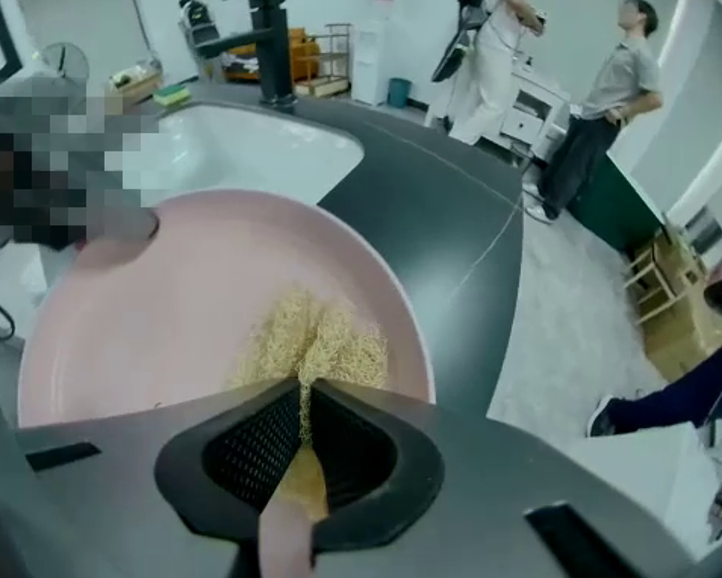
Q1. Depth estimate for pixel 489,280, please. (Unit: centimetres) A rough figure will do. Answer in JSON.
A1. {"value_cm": 18}

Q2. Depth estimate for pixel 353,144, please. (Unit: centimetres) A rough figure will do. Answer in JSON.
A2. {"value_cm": 25}

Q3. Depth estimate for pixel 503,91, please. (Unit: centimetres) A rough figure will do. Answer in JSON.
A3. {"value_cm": 110}

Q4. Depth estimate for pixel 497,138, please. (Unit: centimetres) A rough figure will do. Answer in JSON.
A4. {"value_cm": 158}

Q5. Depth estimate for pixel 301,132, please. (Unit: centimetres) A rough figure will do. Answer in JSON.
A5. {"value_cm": 26}

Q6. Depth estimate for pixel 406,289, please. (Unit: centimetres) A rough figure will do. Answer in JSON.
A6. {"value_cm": 16}

